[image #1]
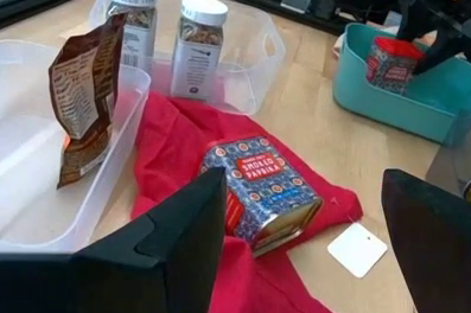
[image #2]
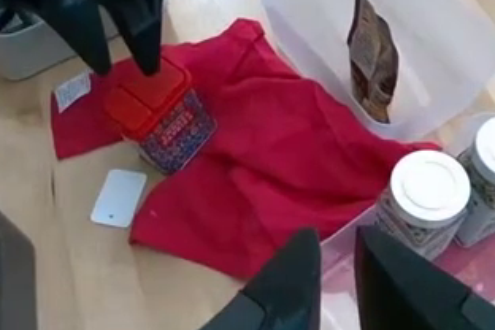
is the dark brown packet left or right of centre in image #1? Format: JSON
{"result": "left"}
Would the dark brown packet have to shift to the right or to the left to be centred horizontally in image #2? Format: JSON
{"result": "left"}
